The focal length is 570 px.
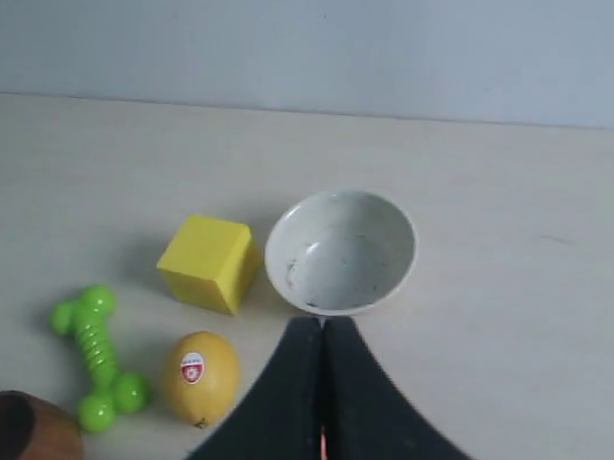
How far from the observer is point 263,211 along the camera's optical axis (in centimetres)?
58.3

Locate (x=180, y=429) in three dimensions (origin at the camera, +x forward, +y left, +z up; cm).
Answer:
(45.9, 9.9, -15.6)

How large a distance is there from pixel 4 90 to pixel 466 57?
25.15 inches

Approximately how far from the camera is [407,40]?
535 millimetres

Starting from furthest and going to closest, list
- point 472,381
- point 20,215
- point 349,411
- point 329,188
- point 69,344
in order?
point 20,215
point 329,188
point 69,344
point 472,381
point 349,411

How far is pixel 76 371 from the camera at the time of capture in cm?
51.1

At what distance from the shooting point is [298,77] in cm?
62.1

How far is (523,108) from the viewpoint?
0.56 meters

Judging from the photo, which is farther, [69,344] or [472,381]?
[69,344]

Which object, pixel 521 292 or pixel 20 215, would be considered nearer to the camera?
pixel 521 292

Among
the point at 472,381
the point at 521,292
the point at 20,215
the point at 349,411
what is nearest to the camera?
the point at 349,411

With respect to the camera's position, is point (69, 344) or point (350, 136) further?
point (350, 136)

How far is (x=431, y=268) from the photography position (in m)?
0.51

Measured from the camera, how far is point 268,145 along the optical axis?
0.64 m

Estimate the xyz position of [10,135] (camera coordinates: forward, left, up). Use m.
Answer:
(0.733, 0.377, 0.121)

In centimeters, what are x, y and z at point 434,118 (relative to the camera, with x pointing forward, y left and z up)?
(61.0, -13.8, 12.1)

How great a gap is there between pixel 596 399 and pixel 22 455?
0.40 meters

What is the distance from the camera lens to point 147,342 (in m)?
0.51

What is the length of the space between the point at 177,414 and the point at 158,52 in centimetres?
41.4

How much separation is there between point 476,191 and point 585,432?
9.07 inches

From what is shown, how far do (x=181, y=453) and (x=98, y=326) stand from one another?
13.7cm

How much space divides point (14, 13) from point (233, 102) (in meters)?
0.28

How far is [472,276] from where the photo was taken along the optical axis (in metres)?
0.50
